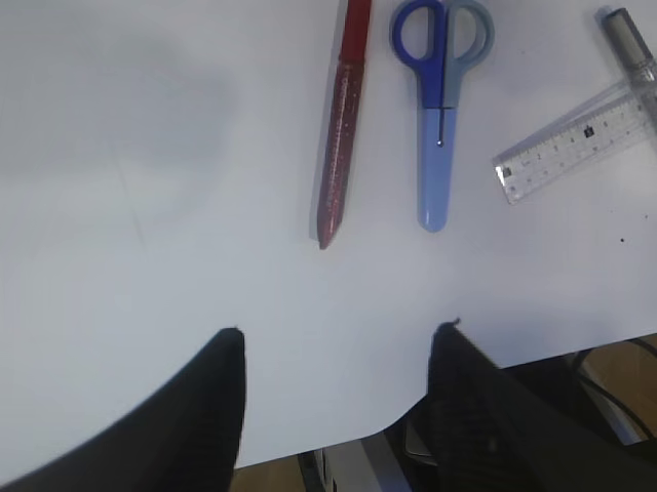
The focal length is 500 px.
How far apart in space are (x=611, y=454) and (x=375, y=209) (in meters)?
0.218

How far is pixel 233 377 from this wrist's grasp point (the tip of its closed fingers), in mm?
26

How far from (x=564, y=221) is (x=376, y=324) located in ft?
0.419

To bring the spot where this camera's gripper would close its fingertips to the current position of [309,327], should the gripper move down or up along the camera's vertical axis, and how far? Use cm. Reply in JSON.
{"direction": "down", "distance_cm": 2.5}

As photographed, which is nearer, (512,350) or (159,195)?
(159,195)

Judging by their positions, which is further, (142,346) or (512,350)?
(512,350)

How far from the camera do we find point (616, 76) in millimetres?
290

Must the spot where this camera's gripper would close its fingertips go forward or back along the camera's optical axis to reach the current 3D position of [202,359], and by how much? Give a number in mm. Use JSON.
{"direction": "back", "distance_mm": 20}

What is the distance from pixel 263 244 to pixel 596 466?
0.224 metres

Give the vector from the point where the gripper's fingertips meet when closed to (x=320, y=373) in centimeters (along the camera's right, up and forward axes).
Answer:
(-0.7, -5.4, 17.8)

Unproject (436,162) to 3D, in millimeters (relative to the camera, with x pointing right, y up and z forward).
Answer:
(59, 37, 277)

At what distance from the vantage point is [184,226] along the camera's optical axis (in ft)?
0.881

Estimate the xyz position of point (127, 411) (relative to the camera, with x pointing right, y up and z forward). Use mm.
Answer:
(-113, -102, 286)

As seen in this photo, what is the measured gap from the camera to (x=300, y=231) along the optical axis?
27.9 centimetres

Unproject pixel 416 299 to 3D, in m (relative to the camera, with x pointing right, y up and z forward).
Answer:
(0.051, -0.042, 0.299)

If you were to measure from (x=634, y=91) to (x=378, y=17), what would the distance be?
15.5 cm

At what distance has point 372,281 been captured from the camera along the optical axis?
292 millimetres

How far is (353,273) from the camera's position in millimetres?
289

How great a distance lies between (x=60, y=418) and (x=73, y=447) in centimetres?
1.9

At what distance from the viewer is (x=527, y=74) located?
281 mm

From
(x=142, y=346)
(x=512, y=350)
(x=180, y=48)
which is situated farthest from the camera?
(x=512, y=350)

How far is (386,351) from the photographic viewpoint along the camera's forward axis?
302mm

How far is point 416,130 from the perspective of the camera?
27.8cm

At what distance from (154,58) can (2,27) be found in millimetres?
69

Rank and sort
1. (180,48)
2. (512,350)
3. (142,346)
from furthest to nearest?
1. (512,350)
2. (142,346)
3. (180,48)

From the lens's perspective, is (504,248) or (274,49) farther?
(504,248)

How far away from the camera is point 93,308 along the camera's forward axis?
0.271 meters
